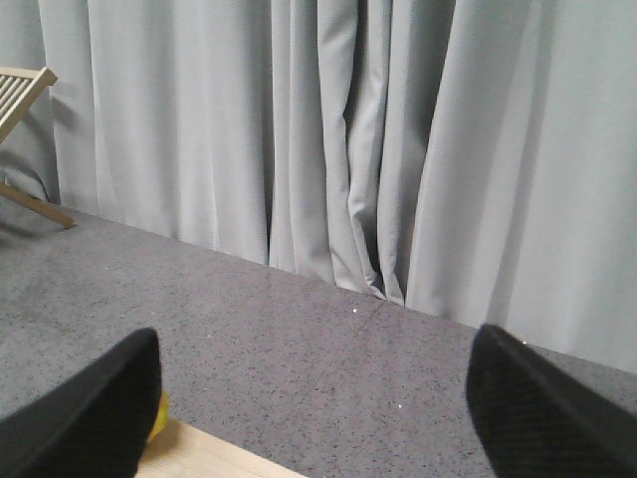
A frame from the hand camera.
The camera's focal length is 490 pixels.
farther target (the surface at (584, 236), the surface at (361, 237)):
The surface at (361, 237)
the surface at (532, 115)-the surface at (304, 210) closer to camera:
The surface at (532, 115)
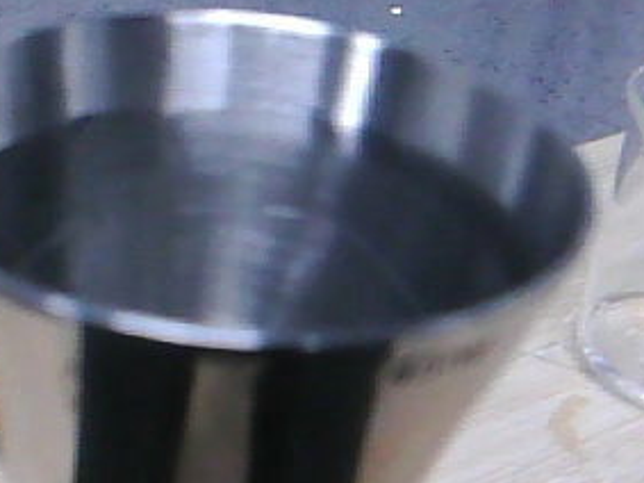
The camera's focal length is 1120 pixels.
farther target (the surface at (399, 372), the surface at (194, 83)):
The surface at (194, 83)
